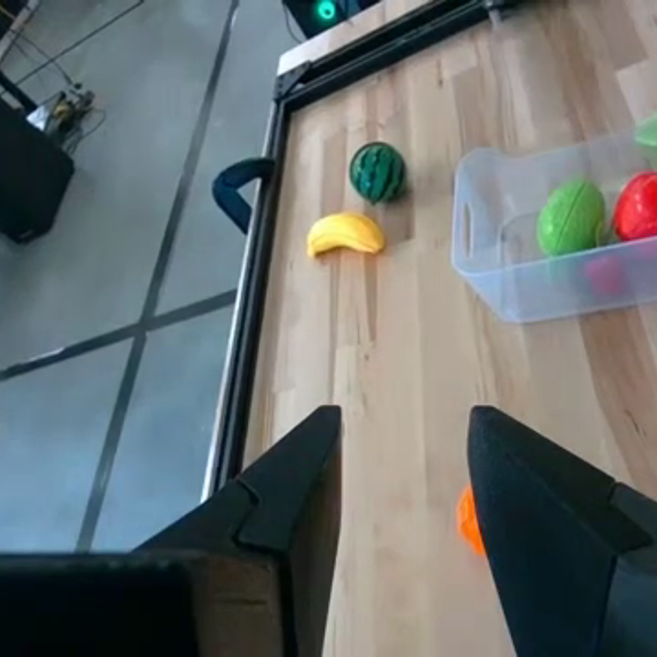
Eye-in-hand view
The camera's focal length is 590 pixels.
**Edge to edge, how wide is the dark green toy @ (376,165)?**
About 5.9 centimetres

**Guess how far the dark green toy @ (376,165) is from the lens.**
About 60.9 centimetres

